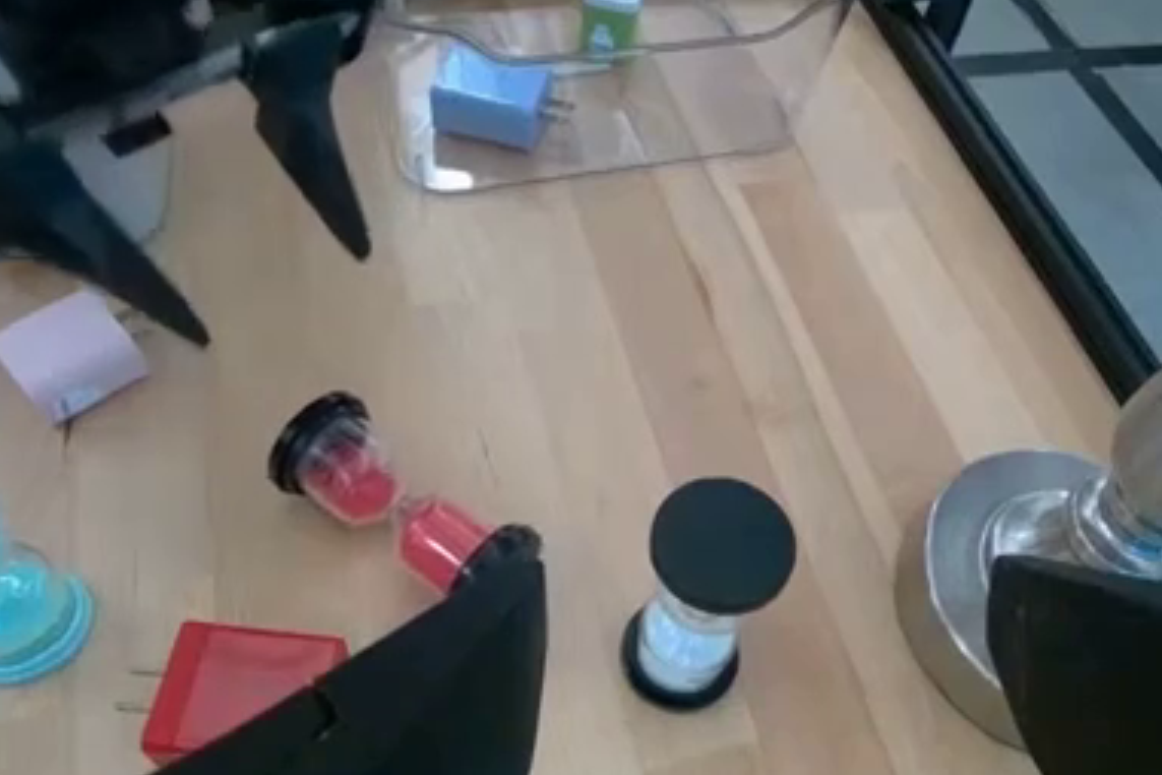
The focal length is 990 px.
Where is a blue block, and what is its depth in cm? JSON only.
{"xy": [486, 93], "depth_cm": 51.4}
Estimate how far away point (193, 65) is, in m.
0.330
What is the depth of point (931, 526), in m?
0.409
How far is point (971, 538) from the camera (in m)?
0.404
